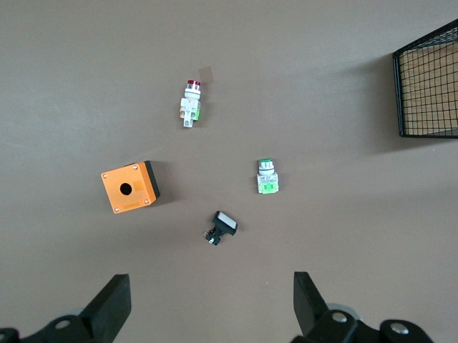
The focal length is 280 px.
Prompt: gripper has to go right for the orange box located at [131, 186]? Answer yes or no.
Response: no

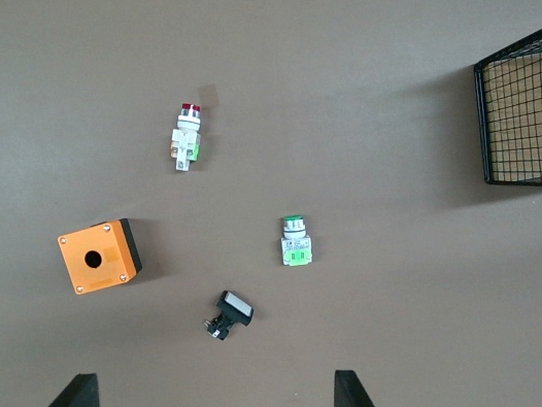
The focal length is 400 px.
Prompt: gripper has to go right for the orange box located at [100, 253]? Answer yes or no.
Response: no

